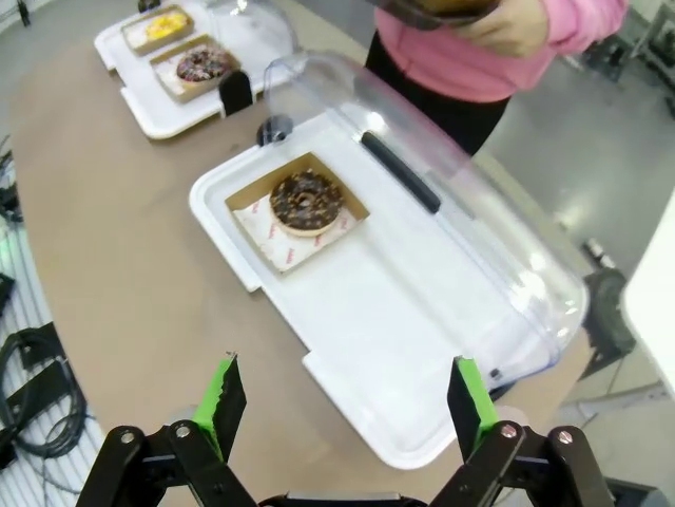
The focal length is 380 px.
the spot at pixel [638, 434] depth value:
1.24 metres
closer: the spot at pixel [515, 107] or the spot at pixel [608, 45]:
the spot at pixel [515, 107]
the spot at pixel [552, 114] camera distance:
2.08 metres
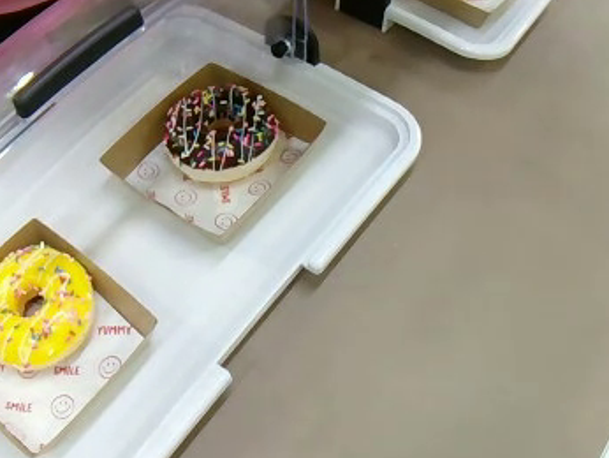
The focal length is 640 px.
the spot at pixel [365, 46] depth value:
0.63 metres
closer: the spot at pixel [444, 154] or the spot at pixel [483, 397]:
the spot at pixel [483, 397]
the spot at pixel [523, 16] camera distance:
0.64 metres
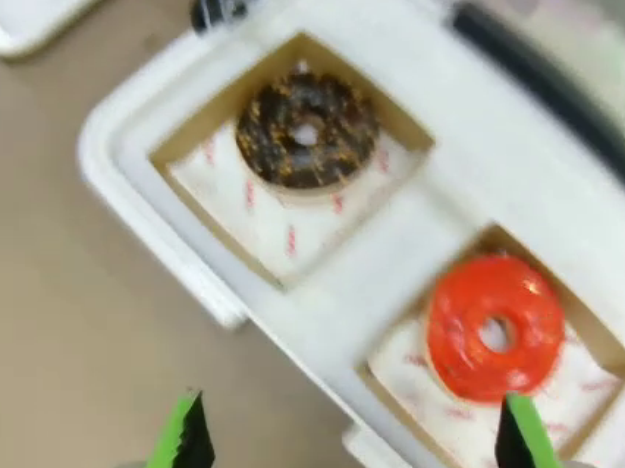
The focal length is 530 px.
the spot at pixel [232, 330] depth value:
0.34 metres
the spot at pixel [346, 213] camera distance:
0.35 metres
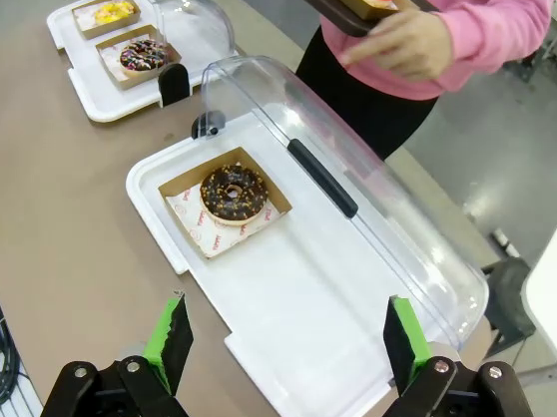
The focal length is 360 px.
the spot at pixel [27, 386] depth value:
0.45 metres
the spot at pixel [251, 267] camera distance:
0.48 metres
